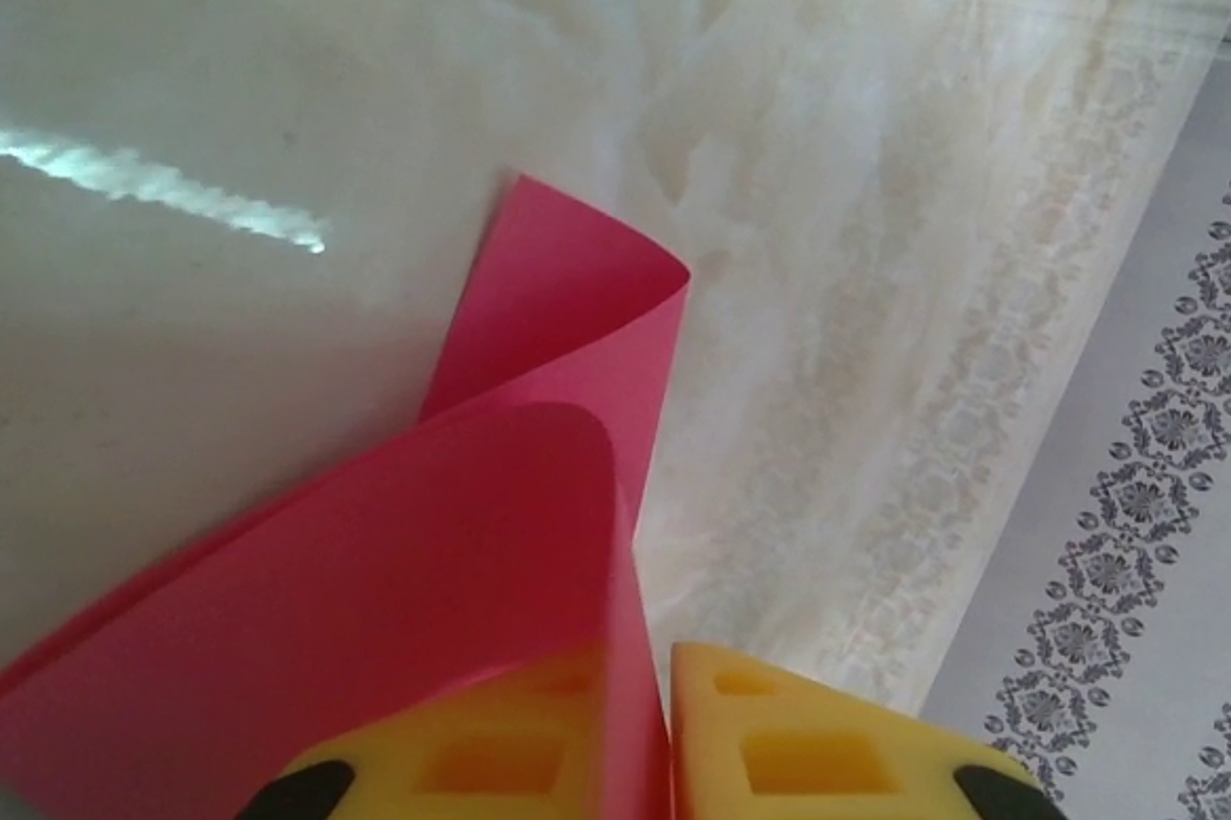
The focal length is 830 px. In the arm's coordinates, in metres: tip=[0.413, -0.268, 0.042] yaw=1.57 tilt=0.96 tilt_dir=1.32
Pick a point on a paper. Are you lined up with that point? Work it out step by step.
Paper: pixel (462, 553)
Going straight down, the gripper lands at: (496, 574)
Offset right in the image ≈ -0.009 m
Offset up in the image ≈ 0.016 m
Image right, in the arm's axes = (cos(yaw), sin(yaw)) = (cos(1.57), sin(1.57)) = (0.001, 1.000)
Image up, in the arm's axes = (-sin(yaw), cos(yaw)) = (-1.000, 0.001)
Move = offset right × image right + offset up × image up = -0.009 × (0.001, 1.000) + 0.016 × (-1.000, 0.001) = (-0.016, -0.009) m
Target = tip + move = (0.413, -0.268) + (-0.016, -0.009) = (0.397, -0.277) m
Length of the move = √((-0.016)² + (-0.009)²) = 0.018 m
Lined up (within 0.02 m)? 0.018 < 0.02, so yes
